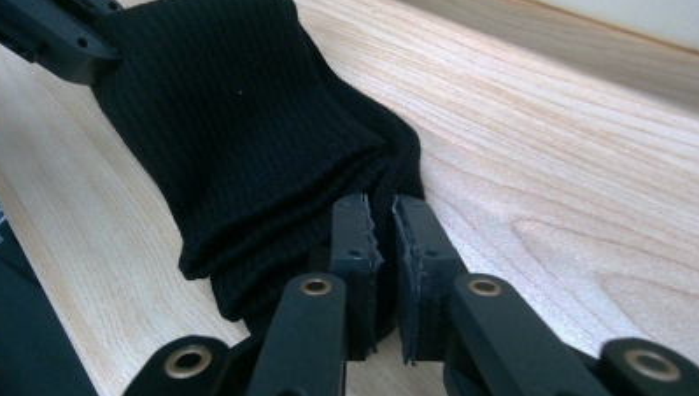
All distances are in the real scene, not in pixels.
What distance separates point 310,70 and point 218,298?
0.274ft

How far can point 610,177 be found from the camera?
12.0 centimetres

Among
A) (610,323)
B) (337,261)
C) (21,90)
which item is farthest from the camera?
(21,90)

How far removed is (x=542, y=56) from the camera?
148 mm

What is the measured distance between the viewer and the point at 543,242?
11.6 centimetres

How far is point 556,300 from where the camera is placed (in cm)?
10.8

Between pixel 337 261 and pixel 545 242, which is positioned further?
pixel 545 242

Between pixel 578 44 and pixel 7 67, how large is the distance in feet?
1.08

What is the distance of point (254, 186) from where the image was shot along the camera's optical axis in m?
0.12

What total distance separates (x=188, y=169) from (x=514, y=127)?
0.11 m

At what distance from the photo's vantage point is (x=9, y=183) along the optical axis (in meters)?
0.19

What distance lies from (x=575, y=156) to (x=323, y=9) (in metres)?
0.14

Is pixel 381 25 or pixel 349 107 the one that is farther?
pixel 381 25

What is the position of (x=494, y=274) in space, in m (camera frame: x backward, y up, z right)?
(-0.115, -0.023, 0.044)

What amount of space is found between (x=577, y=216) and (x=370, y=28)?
121mm

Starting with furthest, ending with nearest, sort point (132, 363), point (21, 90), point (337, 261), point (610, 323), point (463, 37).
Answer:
point (21, 90), point (463, 37), point (132, 363), point (610, 323), point (337, 261)

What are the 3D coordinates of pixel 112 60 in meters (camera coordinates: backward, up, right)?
(-0.121, 0.044, -0.076)

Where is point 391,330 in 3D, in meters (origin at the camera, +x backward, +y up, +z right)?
(-0.104, -0.036, 0.012)

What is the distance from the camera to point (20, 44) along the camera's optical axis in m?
0.12

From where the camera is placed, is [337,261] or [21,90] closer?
[337,261]

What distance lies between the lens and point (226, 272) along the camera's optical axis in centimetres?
11.0

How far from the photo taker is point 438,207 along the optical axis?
0.424ft

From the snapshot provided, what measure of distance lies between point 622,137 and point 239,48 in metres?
0.13
